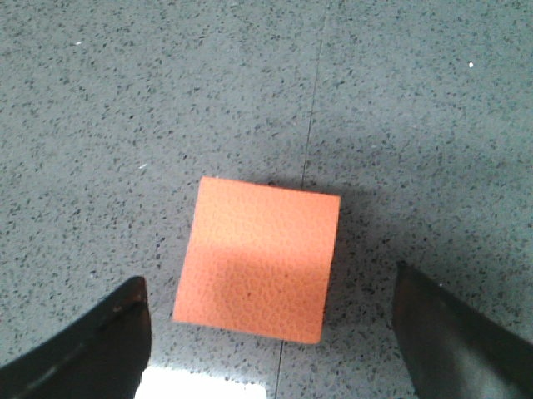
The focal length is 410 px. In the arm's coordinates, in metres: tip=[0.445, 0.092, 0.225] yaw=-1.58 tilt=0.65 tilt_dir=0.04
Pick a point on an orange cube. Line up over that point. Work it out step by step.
Orange cube: pixel (258, 265)
Where the gripper would land: (278, 304)
Error right in the picture ≈ -0.007 m
Error up in the picture ≈ 0.016 m
Picture right, in the arm's axes = (cos(yaw), sin(yaw)) = (cos(-1.58), sin(-1.58)) = (-0.009, -1.000)
Picture up, in the arm's axes = (-sin(yaw), cos(yaw)) = (1.000, -0.009)
Move = error right × picture right + error up × picture up = -0.007 × (-0.009, -1.000) + 0.016 × (1.000, -0.009) = (0.016, 0.007) m
Target = tip + move = (0.445, 0.092) + (0.016, 0.007) = (0.461, 0.099) m
Distance to move = √(0.016² + 0.007²) = 0.017 m
Lined up to begin with (within 0.02 m)? 0.017 < 0.02, so yes
